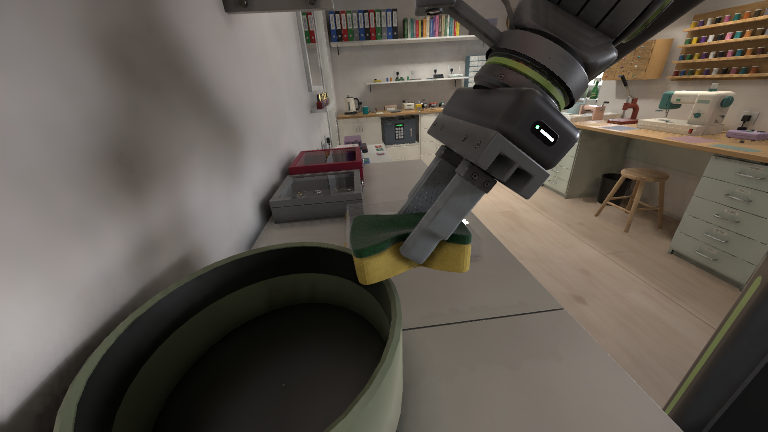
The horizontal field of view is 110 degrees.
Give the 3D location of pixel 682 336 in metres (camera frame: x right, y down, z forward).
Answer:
(1.491, 0.602, 1.353)

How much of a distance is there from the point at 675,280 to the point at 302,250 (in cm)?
240.7

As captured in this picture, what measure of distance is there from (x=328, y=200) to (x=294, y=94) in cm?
72.0

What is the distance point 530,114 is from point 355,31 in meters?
3.95

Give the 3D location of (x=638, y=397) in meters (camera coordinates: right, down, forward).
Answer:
(0.230, 0.164, 0.245)

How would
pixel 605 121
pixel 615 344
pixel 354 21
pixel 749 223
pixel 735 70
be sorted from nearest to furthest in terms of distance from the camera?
pixel 615 344 < pixel 749 223 < pixel 735 70 < pixel 605 121 < pixel 354 21

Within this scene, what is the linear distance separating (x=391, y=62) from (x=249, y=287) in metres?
4.15

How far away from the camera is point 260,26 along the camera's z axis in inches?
29.24

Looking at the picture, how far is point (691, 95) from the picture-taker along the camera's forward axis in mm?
1938

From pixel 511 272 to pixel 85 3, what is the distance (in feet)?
1.85

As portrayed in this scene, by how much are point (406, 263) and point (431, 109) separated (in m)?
3.86

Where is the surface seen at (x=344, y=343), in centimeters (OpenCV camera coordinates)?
(-4.4, 14.2, 30.1)

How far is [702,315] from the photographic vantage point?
145.9 cm

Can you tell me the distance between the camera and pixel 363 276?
0.681ft

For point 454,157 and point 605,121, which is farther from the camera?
point 605,121

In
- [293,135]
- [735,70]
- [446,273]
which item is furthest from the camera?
[735,70]

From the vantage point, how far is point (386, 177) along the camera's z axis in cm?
86.1

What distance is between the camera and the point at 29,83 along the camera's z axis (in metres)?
0.20

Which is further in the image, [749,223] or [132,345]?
[749,223]

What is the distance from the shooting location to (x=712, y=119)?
185.4 cm

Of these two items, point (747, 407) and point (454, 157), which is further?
point (747, 407)

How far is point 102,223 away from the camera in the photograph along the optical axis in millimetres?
239

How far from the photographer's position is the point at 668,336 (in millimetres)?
1358
